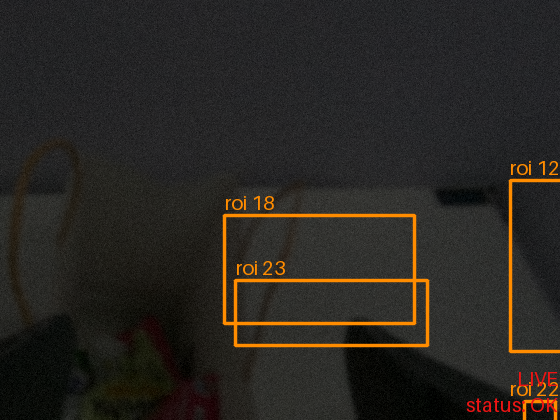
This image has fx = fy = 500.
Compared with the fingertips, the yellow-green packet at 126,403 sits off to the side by 0.078 m left.
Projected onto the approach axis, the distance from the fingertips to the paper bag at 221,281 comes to 0.140 m.
